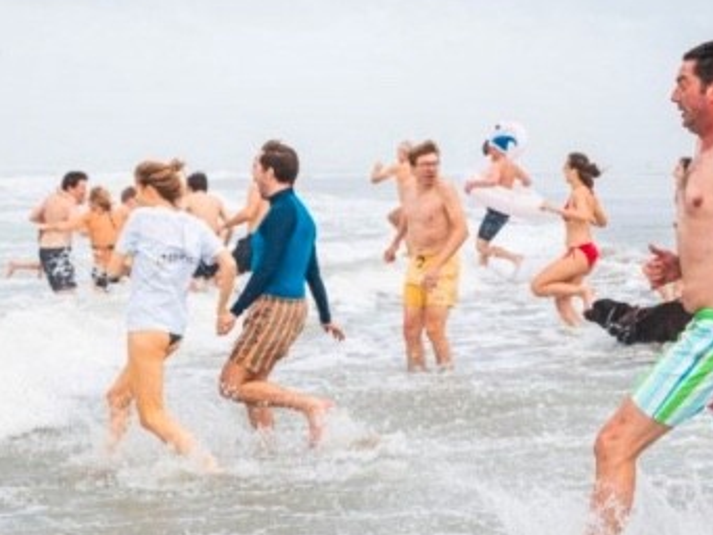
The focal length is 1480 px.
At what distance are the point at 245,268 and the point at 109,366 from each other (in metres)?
4.23

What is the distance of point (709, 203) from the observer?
15.2 feet

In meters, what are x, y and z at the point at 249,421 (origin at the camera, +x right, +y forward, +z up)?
(-0.62, 8.65, -0.90)

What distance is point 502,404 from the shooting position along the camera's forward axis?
9.70 meters

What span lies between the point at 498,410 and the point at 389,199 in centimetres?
4938

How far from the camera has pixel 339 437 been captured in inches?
319

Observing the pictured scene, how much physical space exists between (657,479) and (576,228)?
5645 mm

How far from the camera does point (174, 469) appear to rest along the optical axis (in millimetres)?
7229

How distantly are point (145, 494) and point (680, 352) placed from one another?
121 inches

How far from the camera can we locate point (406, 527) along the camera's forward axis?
20.3 feet

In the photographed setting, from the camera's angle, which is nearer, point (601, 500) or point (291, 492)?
point (601, 500)

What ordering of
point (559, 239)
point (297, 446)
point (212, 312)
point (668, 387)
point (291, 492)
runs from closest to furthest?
point (668, 387)
point (291, 492)
point (297, 446)
point (212, 312)
point (559, 239)

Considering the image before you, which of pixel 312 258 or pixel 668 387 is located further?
pixel 312 258

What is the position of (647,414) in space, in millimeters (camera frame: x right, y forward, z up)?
(927, 4696, -470)

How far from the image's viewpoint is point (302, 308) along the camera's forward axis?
304 inches

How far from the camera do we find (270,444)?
8.15m

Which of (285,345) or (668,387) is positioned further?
(285,345)

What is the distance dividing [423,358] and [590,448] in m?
3.21

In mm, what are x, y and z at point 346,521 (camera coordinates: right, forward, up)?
(-44, 6310, -1082)

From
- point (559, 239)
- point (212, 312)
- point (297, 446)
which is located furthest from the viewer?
point (559, 239)

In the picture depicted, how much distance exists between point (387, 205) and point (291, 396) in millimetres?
42663

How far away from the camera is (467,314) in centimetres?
1654

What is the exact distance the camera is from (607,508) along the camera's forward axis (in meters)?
4.76
